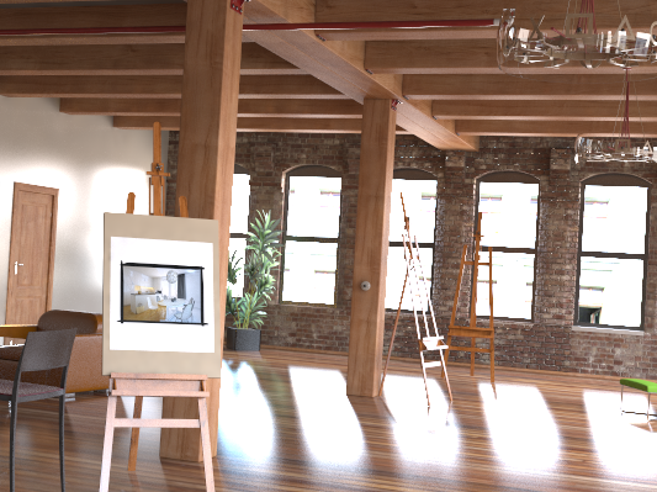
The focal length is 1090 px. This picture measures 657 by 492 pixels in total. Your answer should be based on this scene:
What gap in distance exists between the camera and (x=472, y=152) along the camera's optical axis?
52.2ft

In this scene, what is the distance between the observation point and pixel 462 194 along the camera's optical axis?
16.0 metres

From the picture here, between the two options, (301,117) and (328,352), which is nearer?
(301,117)

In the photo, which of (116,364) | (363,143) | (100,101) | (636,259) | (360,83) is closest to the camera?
(116,364)

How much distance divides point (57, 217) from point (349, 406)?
224 inches

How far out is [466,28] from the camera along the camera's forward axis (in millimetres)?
8134

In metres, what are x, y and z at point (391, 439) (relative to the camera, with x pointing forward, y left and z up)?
(8.60, -0.49, -1.51)

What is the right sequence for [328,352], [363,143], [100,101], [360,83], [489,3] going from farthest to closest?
[328,352], [100,101], [363,143], [360,83], [489,3]

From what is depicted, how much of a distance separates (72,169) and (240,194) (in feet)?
11.0

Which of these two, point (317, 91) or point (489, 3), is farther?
point (317, 91)

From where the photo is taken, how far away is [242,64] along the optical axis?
403 inches

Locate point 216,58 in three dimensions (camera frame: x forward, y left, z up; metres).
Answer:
(7.13, 0.74, 1.23)

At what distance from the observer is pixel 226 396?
1056 centimetres

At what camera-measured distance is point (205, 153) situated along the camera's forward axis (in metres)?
7.13

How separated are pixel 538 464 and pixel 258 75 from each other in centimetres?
559

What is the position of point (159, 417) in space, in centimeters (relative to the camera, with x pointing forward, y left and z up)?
(891, 139, -141)

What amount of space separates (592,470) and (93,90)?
7236 mm

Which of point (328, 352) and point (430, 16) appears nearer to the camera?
point (430, 16)

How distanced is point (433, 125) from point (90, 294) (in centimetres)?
544

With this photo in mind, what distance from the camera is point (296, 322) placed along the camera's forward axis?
1664 centimetres

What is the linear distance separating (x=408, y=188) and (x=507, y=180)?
146cm

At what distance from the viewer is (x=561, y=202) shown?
51.0 feet

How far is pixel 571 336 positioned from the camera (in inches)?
608
